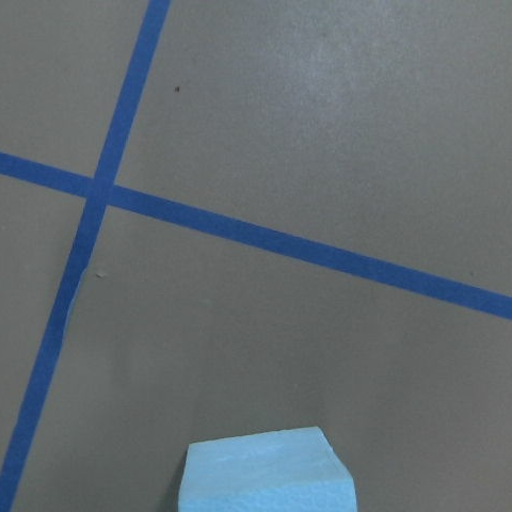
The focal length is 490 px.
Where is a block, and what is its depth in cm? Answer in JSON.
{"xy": [285, 469], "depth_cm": 17.6}
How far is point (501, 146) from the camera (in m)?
0.23
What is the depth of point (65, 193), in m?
0.23
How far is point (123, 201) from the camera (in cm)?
23.1
